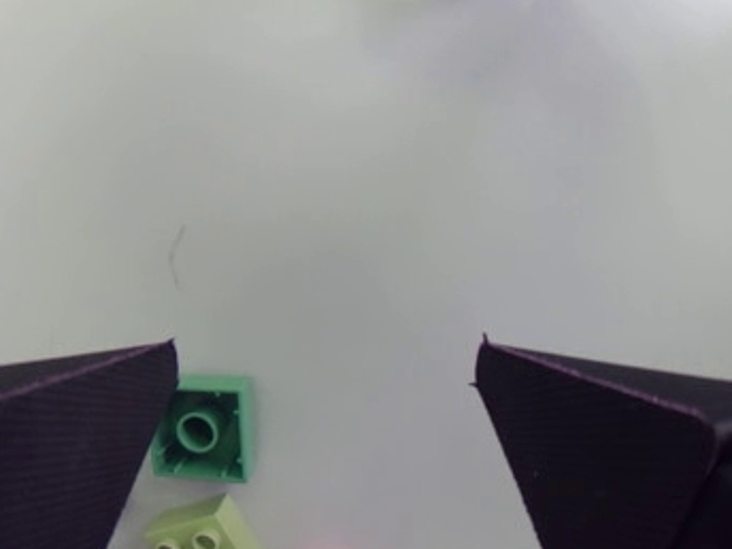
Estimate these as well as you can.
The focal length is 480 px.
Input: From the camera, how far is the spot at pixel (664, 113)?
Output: 0.166 m
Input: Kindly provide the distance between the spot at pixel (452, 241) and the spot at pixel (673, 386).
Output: 0.104 m
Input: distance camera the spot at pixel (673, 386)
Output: 0.064 m
